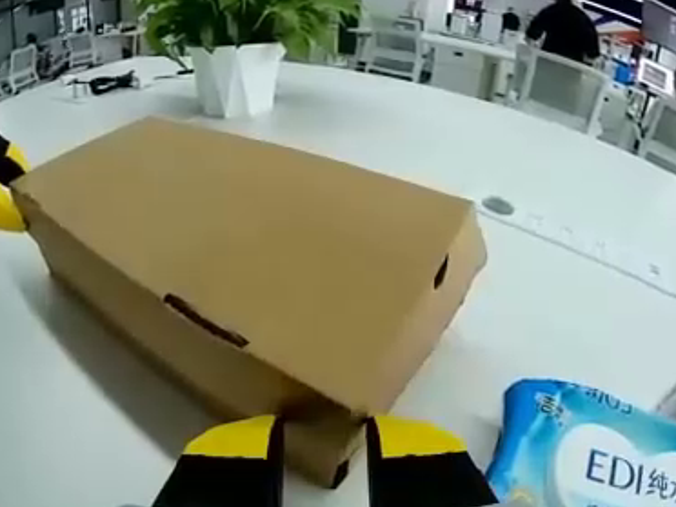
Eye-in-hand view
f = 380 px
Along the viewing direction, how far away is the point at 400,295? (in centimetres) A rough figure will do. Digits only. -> 14
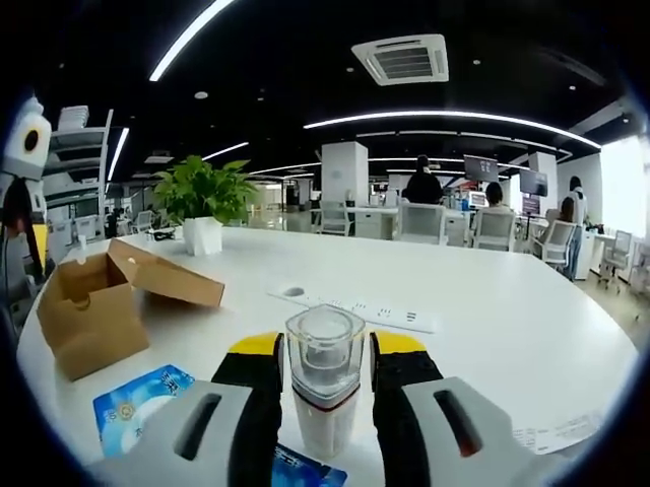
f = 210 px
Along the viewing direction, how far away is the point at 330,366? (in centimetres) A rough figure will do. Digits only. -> 8
